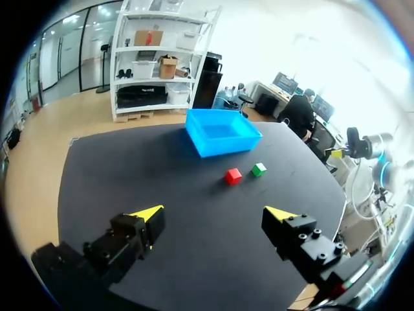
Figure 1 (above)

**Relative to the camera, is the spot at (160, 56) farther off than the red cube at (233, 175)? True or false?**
true

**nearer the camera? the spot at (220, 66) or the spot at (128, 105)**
the spot at (128, 105)

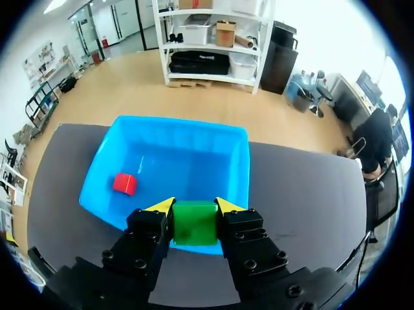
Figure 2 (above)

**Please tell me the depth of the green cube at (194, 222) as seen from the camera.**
roughly 0.3 ft

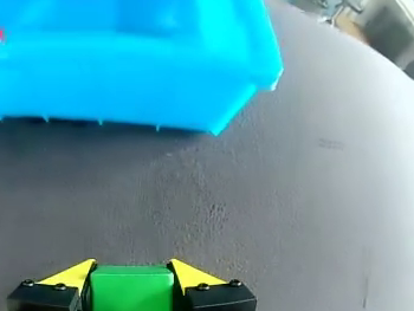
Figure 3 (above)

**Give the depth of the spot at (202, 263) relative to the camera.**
roughly 0.4 ft

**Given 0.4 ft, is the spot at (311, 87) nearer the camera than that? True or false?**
false

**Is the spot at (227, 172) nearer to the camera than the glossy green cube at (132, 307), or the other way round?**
the glossy green cube at (132, 307)

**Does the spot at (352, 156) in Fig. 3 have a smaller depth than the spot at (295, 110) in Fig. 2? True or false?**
true

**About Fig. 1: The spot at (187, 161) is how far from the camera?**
roughly 1.2 ft

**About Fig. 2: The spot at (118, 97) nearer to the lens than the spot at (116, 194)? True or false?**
false

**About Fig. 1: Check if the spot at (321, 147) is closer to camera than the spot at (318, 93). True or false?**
true

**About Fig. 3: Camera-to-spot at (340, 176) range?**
roughly 0.6 ft

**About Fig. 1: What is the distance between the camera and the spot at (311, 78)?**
roughly 6.8 ft

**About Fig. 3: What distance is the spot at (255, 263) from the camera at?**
roughly 0.5 ft

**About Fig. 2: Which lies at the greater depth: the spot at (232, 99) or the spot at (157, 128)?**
the spot at (232, 99)

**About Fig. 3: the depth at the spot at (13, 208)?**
roughly 0.4 ft

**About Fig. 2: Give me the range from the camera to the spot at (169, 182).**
roughly 0.7 ft

